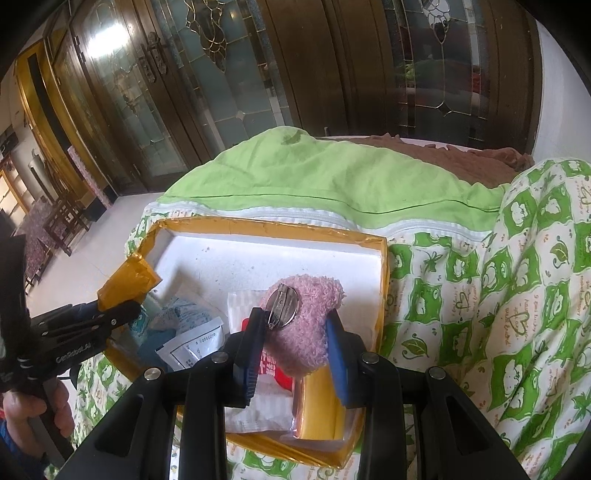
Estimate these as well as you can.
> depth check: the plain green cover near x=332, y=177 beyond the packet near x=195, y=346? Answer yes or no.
Yes
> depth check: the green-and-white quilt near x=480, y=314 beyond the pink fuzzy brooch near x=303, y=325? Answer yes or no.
Yes
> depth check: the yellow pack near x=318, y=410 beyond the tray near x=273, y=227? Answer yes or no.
No
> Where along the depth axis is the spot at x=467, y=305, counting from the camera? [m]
0.156 m
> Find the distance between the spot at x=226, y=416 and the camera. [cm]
12.6 cm
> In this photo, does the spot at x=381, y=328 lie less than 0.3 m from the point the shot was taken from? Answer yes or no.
Yes
